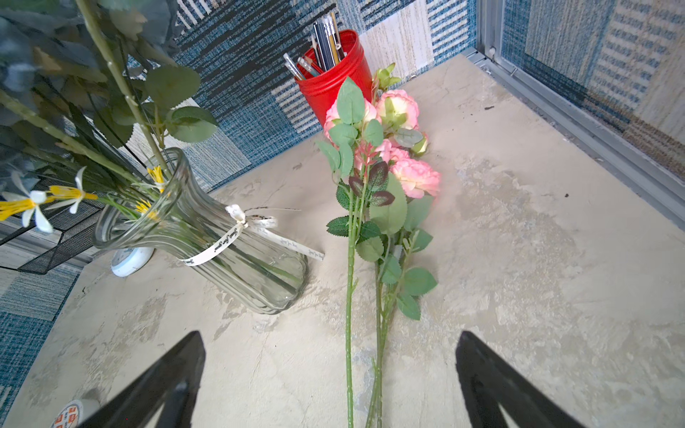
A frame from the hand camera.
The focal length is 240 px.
Prompt: How far should I advance the hand so its fingertips are level with the vase located at (258, 269) in inches? Leave out the unit.
Response: 6.6

Prompt: Estimate how far the flower stem located at (91, 21) sits to the left or right of the gripper tips. (in inches) Leave out the unit. Positive means right.
Response: -6.0

Prompt: how far till the fingertips are even with the flower stem located at (91, 21)
(in inches) Leave out the unit.
Response: 4.5

Prompt: L/R offset to the vase located at (258, 269) from the tips in inches? Leave out the unit. Count right as positive.
Response: -3.9

